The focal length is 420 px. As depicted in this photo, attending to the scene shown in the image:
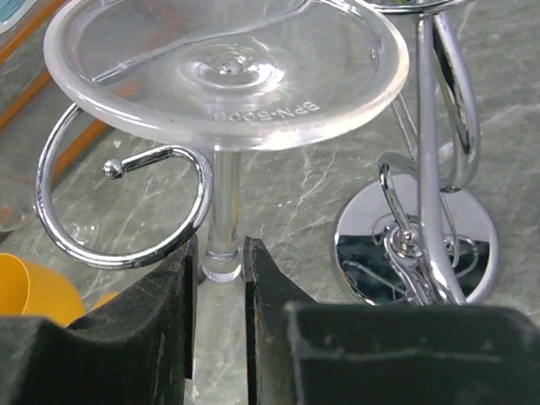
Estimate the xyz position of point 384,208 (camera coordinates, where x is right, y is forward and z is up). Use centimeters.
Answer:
(10.7, 40.4, -0.5)

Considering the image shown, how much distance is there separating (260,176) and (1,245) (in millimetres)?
382

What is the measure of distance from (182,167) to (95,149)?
0.150 m

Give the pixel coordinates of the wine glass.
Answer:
[225,59]

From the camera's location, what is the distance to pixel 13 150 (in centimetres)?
60.2

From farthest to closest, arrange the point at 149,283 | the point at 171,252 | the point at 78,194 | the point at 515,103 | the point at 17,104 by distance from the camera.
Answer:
1. the point at 17,104
2. the point at 78,194
3. the point at 515,103
4. the point at 171,252
5. the point at 149,283

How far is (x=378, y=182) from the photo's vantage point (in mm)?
415

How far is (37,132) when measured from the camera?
0.604 meters

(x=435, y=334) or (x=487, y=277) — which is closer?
(x=435, y=334)

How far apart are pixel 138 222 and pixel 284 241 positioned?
188 mm

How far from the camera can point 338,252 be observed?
40.8 centimetres

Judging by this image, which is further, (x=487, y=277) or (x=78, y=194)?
(x=78, y=194)

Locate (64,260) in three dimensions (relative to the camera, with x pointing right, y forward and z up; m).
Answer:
(-0.263, 0.515, -0.074)

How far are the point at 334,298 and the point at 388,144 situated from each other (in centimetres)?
17.0

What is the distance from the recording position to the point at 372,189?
0.414 meters

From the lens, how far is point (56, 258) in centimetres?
52.0

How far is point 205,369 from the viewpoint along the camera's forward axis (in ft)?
1.260

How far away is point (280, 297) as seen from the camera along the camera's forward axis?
9.2 cm
